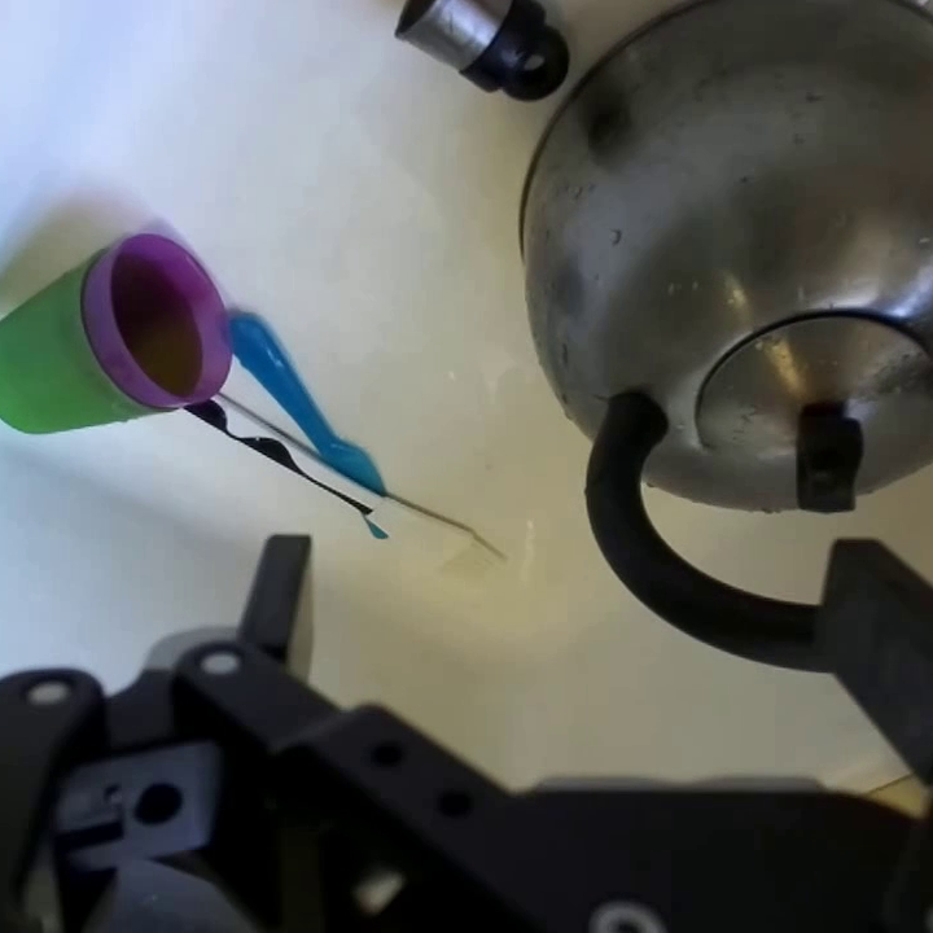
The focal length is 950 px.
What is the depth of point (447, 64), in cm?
34.8
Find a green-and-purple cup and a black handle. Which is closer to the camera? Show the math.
Green-and-purple cup: pixel (106, 354), depth ≈ 39.5 cm
Black handle: pixel (758, 626), depth ≈ 25.8 cm
Comparison: 25.8 < 39.5
Closer: black handle
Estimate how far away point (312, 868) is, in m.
0.099
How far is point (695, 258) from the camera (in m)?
0.302
